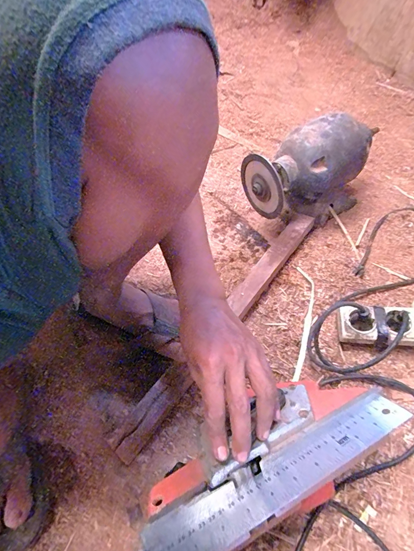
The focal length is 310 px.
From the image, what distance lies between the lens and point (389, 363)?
19.26 inches

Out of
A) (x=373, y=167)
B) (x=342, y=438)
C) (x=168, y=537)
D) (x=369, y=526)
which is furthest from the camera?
(x=373, y=167)

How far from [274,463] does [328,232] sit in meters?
0.517

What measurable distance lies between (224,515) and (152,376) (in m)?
0.246

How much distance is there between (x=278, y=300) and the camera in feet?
1.903

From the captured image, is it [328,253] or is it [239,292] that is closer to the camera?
[239,292]

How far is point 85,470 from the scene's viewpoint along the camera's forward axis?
447 mm

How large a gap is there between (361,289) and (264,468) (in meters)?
0.403

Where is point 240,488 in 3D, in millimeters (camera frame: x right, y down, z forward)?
(33, 207, 290)

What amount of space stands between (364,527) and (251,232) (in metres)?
0.543

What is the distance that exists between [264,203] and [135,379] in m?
0.396

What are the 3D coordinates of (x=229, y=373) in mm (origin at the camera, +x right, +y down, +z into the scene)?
(22, 94, 289)

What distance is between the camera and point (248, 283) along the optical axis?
579mm

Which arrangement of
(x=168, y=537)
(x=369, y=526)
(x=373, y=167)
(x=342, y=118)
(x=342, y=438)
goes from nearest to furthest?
(x=168, y=537) < (x=342, y=438) < (x=369, y=526) < (x=342, y=118) < (x=373, y=167)

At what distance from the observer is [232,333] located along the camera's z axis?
0.324 m

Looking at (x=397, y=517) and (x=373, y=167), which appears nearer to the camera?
(x=397, y=517)

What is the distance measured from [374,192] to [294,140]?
325 mm

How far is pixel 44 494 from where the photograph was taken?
0.437 m

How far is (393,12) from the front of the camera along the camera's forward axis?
4.550 feet

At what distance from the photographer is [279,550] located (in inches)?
14.11

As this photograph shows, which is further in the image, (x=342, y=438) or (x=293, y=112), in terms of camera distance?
(x=293, y=112)

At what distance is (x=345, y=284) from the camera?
585 millimetres

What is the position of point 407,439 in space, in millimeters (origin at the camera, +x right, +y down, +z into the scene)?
(284, 233, 413)
